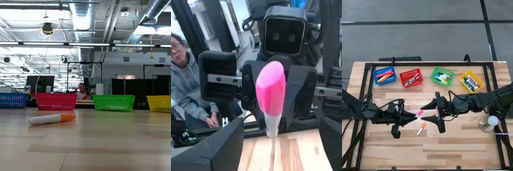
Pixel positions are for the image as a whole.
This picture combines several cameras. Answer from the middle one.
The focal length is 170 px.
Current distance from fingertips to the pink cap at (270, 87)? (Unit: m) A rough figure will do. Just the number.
0.04
